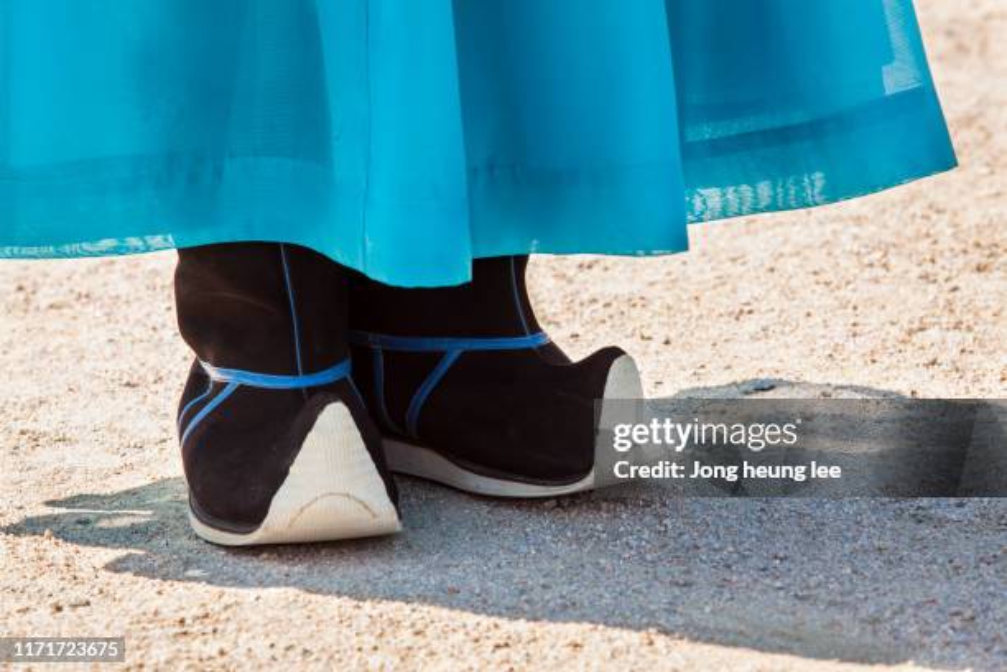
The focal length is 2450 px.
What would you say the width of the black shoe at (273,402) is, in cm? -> 12.3 cm
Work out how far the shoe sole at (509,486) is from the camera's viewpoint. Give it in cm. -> 174.5 cm
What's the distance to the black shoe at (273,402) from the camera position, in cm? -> 168.5 cm
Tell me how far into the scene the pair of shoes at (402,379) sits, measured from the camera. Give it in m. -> 1.784 m
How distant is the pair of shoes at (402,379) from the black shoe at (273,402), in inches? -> 5.1 in
